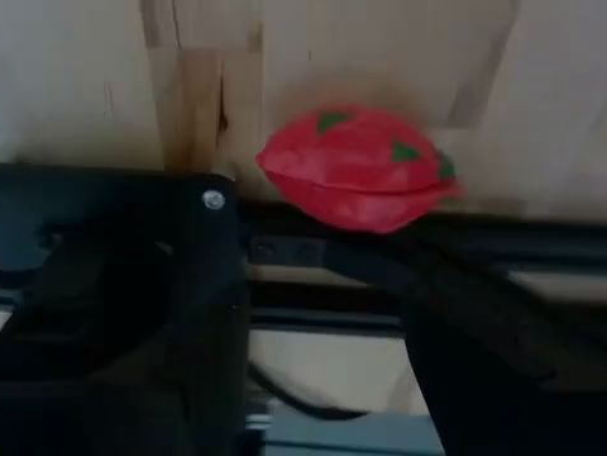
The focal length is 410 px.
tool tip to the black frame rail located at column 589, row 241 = 16.4 cm
